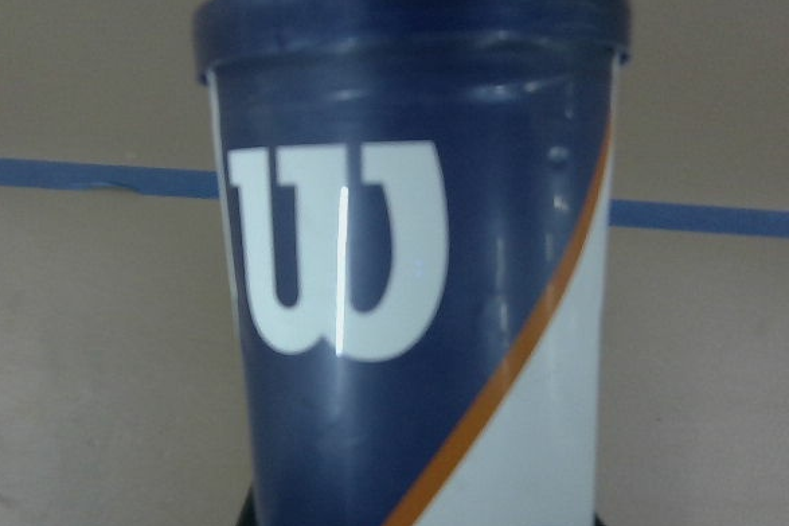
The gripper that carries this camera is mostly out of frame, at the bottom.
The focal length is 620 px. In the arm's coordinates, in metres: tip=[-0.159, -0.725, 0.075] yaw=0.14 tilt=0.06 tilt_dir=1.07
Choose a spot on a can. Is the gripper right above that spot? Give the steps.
Can: at (414, 106)
Going straight down, the gripper lands at: (388, 421)
Offset right in the picture ≈ -0.004 m
Offset up in the picture ≈ 0.084 m
Picture right, in the arm's axes = (cos(yaw), sin(yaw)) = (cos(0.14), sin(0.14)) = (0.990, 0.140)
Picture up, in the arm's axes = (-sin(yaw), cos(yaw)) = (-0.140, 0.990)
Move = offset right * picture right + offset up * picture up = -0.004 * (0.990, 0.140) + 0.084 * (-0.140, 0.990) = (-0.016, 0.083) m
New position = tip + move = (-0.159, -0.725) + (-0.016, 0.083) = (-0.175, -0.642) m
Distance to move = sqrt((-0.016)^2 + 0.083^2) = 0.085 m
Lined up (within 0.02 m)? 0.085 >= 0.02, so no
